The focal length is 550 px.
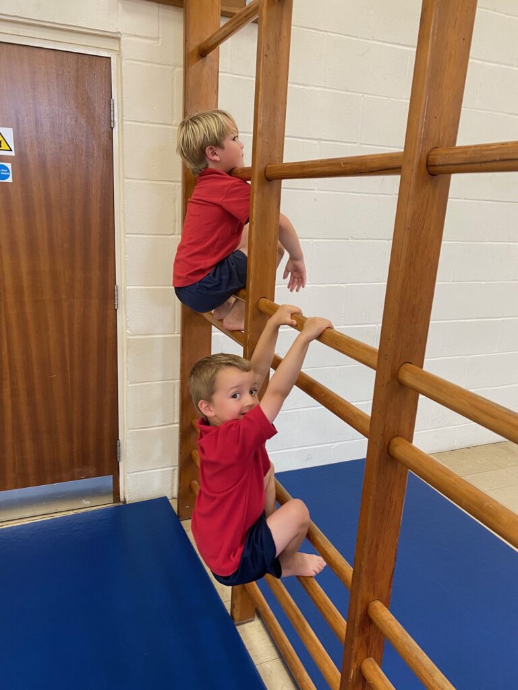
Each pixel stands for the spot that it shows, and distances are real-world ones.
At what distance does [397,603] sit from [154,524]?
1091 mm

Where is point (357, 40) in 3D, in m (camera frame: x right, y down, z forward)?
(0.45, -1.39, 2.50)

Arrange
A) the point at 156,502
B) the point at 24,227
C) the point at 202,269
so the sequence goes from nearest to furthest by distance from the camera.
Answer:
the point at 202,269 < the point at 24,227 < the point at 156,502

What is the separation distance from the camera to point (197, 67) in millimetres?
2162

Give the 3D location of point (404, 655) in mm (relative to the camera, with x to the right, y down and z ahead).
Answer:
(288, 615, 1089)

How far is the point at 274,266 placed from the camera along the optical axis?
1.68 metres

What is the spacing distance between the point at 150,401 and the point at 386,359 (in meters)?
1.71

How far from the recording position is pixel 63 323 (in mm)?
2385

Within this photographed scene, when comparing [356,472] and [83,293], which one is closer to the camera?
[83,293]

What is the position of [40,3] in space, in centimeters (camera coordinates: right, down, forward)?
(-79, -124, 200)

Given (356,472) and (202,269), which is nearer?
(202,269)

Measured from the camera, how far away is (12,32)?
79.7 inches

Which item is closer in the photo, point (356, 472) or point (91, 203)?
point (91, 203)

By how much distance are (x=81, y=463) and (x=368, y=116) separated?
2149mm

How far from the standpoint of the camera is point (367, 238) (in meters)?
2.80

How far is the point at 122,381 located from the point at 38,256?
0.66 m

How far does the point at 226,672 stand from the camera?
1.75 metres

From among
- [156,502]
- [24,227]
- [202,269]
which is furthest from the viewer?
[156,502]

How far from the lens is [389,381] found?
42.1 inches

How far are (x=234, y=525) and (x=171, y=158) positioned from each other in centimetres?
156

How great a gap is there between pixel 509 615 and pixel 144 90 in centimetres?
245

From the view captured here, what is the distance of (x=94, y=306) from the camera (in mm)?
2412

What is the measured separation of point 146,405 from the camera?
8.48ft
